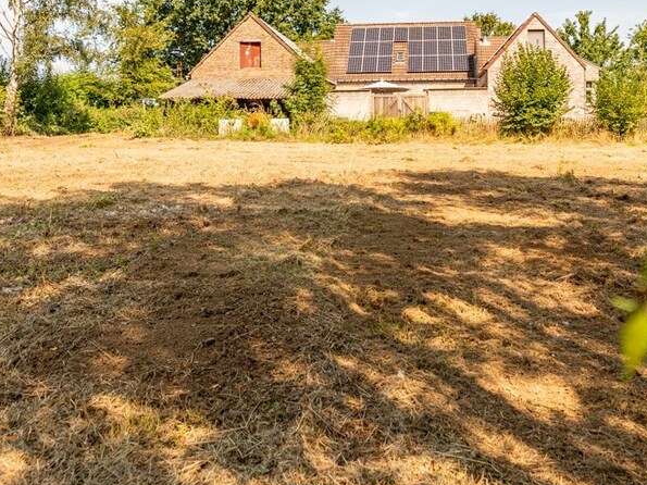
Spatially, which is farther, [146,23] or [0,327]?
[146,23]

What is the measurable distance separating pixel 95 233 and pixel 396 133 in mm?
14577

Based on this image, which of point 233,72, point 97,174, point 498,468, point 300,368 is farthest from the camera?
point 233,72

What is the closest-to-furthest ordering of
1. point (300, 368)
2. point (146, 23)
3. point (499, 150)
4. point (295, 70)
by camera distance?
point (300, 368)
point (499, 150)
point (295, 70)
point (146, 23)

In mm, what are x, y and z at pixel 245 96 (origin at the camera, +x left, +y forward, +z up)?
(3442, 26763, 6830)

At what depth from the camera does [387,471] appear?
103 inches

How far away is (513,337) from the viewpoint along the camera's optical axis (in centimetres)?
375

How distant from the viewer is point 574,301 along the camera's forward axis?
4205 millimetres

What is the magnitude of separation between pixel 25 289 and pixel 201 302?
1.44 metres

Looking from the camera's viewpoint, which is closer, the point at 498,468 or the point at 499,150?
the point at 498,468

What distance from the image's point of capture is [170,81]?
34843 millimetres

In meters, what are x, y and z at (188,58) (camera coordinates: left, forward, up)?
(9.60, 42.81, 13.68)

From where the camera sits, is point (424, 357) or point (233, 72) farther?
point (233, 72)

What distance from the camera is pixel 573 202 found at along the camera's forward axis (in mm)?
7187

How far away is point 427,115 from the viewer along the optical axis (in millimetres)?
20976

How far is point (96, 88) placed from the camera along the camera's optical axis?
33036 millimetres

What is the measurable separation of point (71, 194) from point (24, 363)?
5.26 m

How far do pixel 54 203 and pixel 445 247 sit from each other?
4996mm

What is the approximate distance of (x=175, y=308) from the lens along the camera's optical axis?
435 cm

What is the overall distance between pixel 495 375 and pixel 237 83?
26.8 m

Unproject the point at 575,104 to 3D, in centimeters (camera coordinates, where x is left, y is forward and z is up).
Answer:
(-1162, 2491, 632)

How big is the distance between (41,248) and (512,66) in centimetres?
1762

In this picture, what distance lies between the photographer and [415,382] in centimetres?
329
